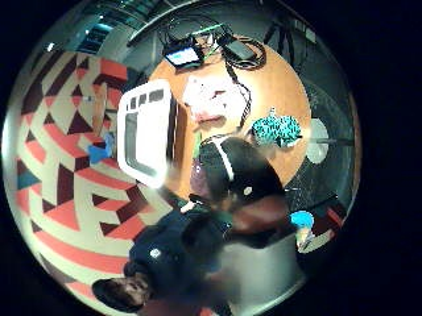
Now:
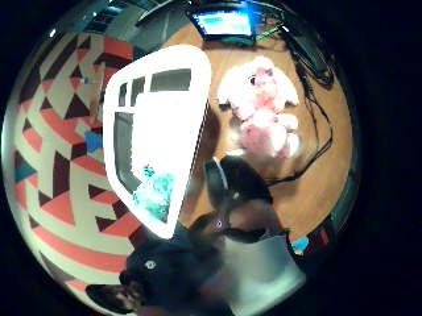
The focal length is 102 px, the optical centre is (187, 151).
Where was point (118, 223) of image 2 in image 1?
[121, 227]
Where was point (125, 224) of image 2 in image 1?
[129, 228]
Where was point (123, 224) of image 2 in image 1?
[127, 228]
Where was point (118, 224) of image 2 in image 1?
[121, 228]
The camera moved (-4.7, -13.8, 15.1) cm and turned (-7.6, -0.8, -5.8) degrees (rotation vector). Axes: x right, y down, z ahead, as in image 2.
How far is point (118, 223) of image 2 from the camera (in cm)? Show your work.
In image 1: (121, 227)
Lens distortion: too large to triangulate
Depth ≈ 89.9 cm
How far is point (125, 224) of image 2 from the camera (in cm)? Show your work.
In image 1: (129, 228)
Lens distortion: too large to triangulate
Depth ≈ 93.7 cm
